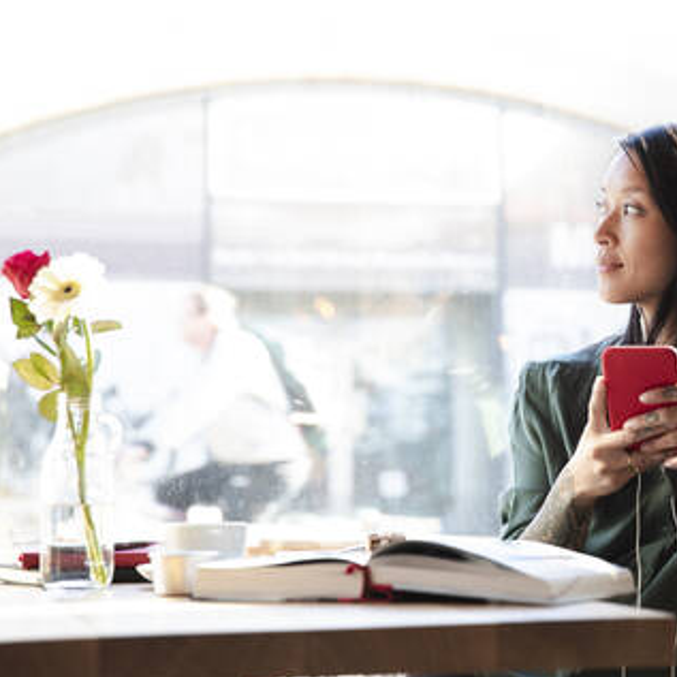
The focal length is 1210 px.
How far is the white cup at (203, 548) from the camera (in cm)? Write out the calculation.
Endpoints: (151, 553), (243, 553)
True size ~ 10.4 cm
Size in the image = 243 - 151 = 92 px
Distance = focal length * true size / size in the image = 1210 * 10.4 / 92 = 136.8 cm
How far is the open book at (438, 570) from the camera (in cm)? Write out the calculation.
Endpoints: (191, 570), (633, 575)
True size ~ 39.2 cm
Size in the image = sqrt((633 - 191)**2 + (575 - 570)**2) = 442 px
Distance = focal length * true size / size in the image = 1210 * 39.2 / 442 = 107.3 cm
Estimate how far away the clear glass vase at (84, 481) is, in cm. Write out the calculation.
Endpoints: (80, 401), (75, 586)
True size ~ 19.2 cm
Size in the image = sqrt((80 - 75)**2 + (586 - 401)**2) = 185 px
Distance = focal length * true size / size in the image = 1210 * 19.2 / 185 = 125.6 cm
